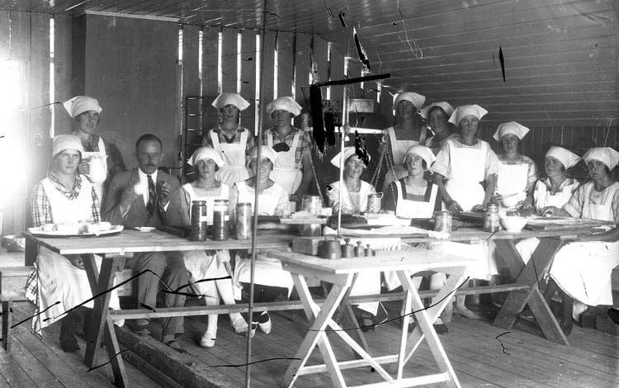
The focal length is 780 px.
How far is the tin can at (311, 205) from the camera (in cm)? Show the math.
Edge pixels: (312, 194), (312, 217)
Real span ≈ 14.1 cm
Span in pixels = 217 − 194 = 23 px
Distance from the camera = focal length × real span / span in pixels = 780 × 14.1 / 23 = 478.2 cm
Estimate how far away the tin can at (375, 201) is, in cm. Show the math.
Edge pixels: (375, 193), (375, 213)
Real span ≈ 14.4 cm
Span in pixels = 213 − 193 = 20 px
Distance from the camera = focal length × real span / span in pixels = 780 × 14.4 / 20 = 561.6 cm
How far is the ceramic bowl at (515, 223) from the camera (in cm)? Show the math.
Edge pixels: (500, 221), (527, 221)
Real span ≈ 17.7 cm
Span in pixels = 527 − 500 = 27 px
Distance from the camera = focal length × real span / span in pixels = 780 × 17.7 / 27 = 511.3 cm
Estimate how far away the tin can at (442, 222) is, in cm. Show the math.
Edge pixels: (444, 211), (444, 232)
Real span ≈ 13.2 cm
Span in pixels = 232 − 211 = 21 px
Distance from the camera = focal length × real span / span in pixels = 780 × 13.2 / 21 = 490.3 cm
